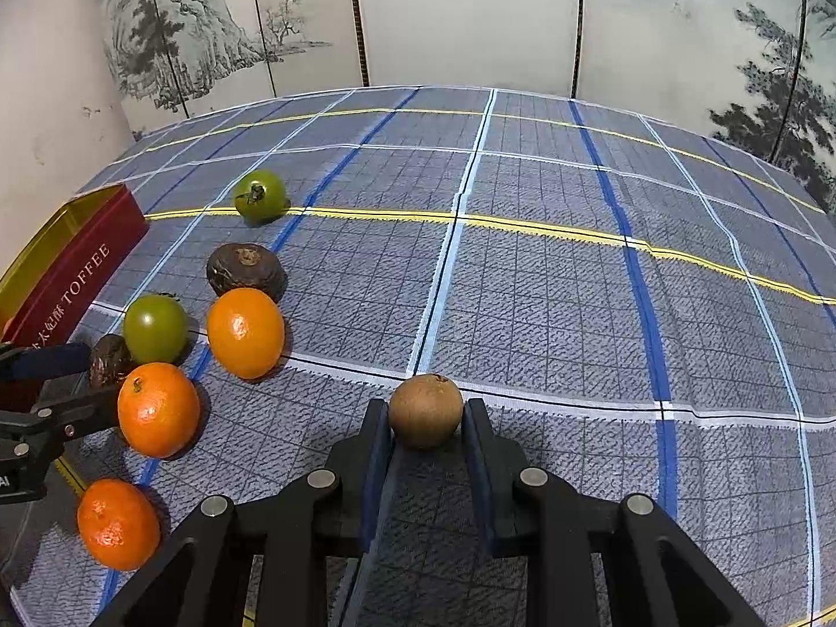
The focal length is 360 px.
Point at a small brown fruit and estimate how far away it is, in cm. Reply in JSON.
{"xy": [424, 407], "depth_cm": 10.9}
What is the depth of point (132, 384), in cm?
10.8
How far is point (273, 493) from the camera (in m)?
0.113
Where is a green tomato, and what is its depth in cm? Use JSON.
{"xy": [259, 197], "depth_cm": 20.5}
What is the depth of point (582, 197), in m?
0.222
